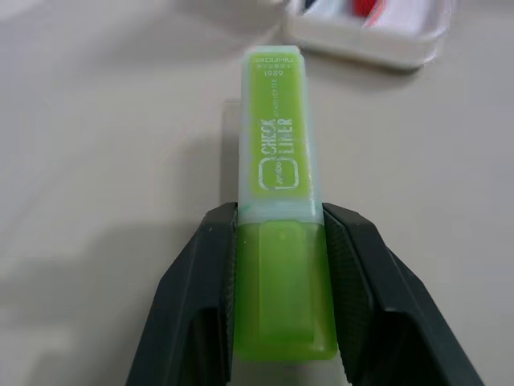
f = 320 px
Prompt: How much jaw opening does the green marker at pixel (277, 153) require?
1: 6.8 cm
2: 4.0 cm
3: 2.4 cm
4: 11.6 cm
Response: 3

